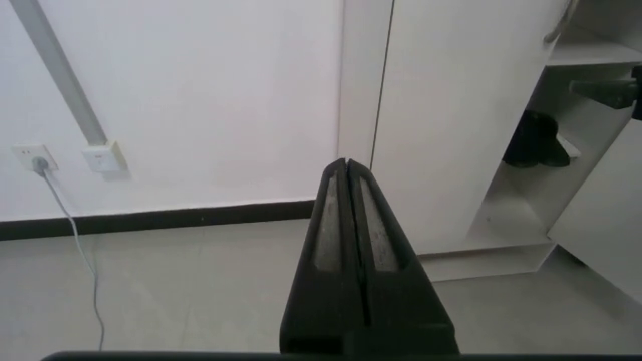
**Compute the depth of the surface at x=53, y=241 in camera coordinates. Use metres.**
approximately 0.874 m

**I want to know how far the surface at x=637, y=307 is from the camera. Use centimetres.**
approximately 82.0 cm

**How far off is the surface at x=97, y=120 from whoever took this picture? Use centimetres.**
approximately 70.8 cm

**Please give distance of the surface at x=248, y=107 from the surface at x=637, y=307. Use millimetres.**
approximately 1086 mm

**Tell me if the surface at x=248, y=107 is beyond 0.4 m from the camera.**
yes

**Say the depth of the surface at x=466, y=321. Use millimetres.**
approximately 780 mm

